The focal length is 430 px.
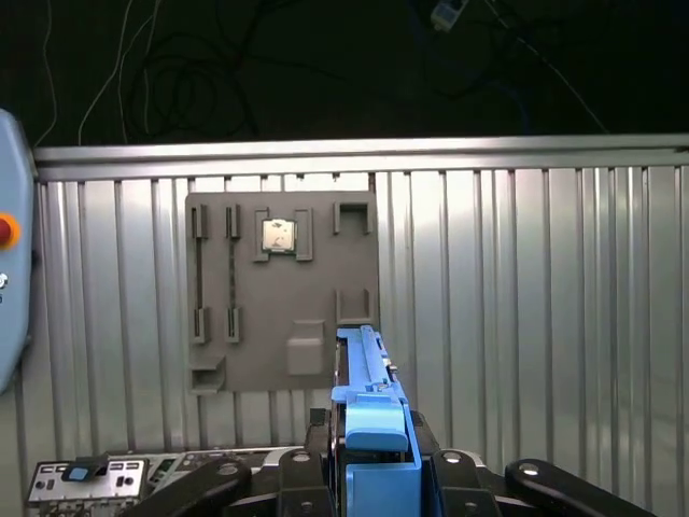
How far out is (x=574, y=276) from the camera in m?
0.493

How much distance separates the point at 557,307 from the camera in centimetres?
49.3

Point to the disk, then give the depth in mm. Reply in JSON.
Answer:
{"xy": [365, 361], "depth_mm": 189}

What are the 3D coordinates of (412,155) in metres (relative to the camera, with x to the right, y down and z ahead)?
(0.077, -0.122, 0.480)

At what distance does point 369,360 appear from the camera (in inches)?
7.27

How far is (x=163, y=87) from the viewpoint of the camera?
1.287 meters

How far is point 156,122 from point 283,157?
1010 millimetres

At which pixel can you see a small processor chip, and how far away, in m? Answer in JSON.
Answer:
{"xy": [278, 236], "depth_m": 0.453}

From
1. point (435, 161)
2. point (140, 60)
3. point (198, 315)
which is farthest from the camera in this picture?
point (140, 60)

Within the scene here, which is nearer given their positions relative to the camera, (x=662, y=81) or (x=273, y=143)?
(x=273, y=143)

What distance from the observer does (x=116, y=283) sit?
1.534ft

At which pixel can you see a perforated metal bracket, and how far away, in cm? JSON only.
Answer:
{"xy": [98, 478], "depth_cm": 34.2}

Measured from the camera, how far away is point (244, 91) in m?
1.294

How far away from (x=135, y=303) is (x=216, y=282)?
0.097 m

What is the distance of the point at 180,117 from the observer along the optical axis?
1291mm

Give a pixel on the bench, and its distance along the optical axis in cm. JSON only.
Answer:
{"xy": [538, 324], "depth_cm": 49.2}

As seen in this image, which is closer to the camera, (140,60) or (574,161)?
(574,161)

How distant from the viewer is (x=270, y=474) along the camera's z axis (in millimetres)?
110

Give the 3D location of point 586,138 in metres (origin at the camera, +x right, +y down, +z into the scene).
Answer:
(0.277, -0.144, 0.484)

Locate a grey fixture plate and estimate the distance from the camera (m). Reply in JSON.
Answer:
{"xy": [242, 312], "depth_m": 0.466}

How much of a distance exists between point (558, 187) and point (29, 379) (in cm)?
63.3

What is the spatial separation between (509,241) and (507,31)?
1134mm
